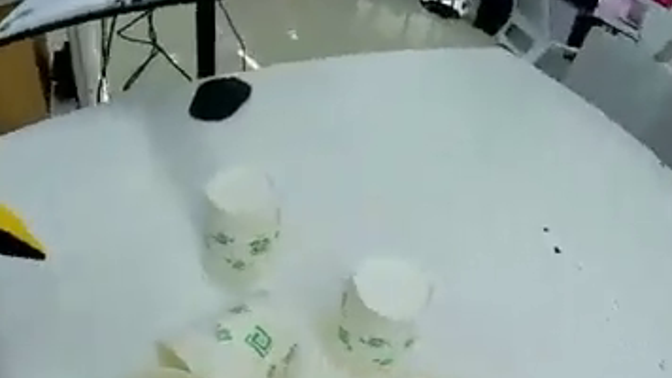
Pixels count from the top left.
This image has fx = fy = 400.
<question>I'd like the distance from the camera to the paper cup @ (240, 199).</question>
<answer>approx. 28.7 centimetres</answer>
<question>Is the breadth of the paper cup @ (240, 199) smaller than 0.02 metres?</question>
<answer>no</answer>
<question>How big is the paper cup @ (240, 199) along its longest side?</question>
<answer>approx. 9.7 centimetres</answer>
